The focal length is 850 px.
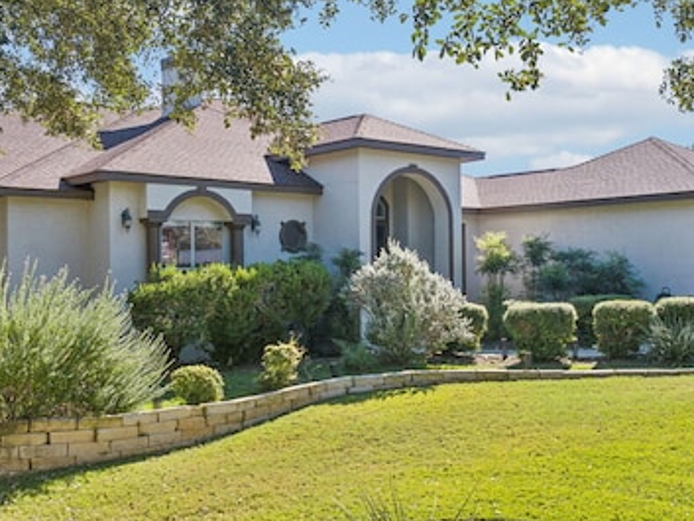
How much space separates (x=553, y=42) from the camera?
622 centimetres

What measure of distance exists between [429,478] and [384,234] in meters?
13.8

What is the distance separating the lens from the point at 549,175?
25.6 metres

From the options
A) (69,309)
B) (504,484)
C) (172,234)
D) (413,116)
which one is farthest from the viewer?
(413,116)

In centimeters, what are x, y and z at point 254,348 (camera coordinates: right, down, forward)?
(-178, 172, 1648)

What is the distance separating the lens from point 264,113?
11.2 m

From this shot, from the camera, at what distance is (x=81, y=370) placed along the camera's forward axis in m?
10.8

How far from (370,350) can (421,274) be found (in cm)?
167

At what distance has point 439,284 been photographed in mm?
15332

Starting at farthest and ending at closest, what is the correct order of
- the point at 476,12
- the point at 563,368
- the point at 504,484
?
the point at 563,368, the point at 504,484, the point at 476,12

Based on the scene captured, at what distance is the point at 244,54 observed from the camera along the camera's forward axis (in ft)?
35.9

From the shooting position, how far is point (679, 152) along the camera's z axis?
23.4 metres

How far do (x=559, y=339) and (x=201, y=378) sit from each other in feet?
22.0

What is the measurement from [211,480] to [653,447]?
4694 mm

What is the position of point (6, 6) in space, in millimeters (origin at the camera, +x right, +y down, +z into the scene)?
(-3378, -2522, 8617)

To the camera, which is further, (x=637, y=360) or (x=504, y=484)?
(x=637, y=360)

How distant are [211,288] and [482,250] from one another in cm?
912

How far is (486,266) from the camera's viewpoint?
21.6 m

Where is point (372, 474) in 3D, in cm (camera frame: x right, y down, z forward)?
(26, 218, 859)

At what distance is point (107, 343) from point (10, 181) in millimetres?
7231

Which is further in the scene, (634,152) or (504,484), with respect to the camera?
(634,152)

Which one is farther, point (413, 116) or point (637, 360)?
point (413, 116)

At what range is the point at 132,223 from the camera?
1708 centimetres
